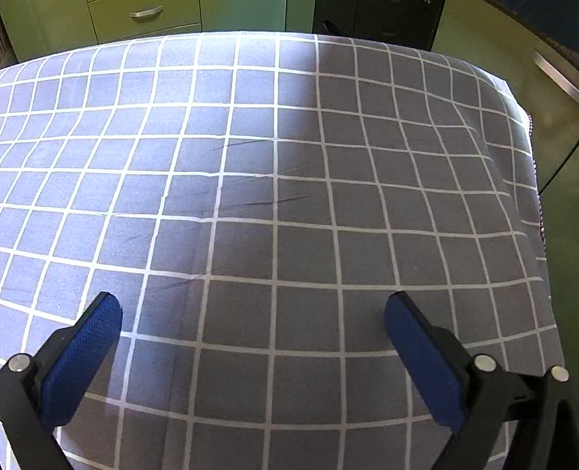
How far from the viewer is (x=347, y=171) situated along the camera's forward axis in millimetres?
156

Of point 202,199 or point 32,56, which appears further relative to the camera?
point 32,56

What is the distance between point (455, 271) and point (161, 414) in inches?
5.30

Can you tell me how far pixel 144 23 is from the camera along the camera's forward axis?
989mm

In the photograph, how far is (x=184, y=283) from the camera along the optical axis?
0.12 meters

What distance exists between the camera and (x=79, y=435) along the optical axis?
7.6cm

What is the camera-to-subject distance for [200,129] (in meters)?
0.16

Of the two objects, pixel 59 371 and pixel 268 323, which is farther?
pixel 268 323

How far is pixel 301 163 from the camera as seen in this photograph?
0.509ft

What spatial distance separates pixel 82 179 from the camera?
137 mm

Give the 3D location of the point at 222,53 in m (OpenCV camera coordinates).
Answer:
(-0.041, -0.116, 0.174)

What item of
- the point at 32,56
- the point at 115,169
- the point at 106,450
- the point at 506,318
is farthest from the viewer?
the point at 32,56

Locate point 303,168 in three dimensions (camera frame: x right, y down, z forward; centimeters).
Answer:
(0.7, -3.3, 15.4)

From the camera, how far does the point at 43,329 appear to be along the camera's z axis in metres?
0.10

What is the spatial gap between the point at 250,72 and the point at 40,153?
0.465 feet

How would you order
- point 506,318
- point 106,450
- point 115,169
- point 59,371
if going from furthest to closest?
point 115,169
point 506,318
point 106,450
point 59,371

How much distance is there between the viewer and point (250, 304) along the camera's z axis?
0.382ft

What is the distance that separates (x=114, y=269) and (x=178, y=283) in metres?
0.03

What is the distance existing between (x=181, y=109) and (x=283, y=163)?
0.236 ft

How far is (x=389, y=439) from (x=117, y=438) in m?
0.09

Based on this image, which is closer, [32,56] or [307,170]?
[307,170]

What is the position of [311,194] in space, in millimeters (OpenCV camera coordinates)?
(10, -18, 146)
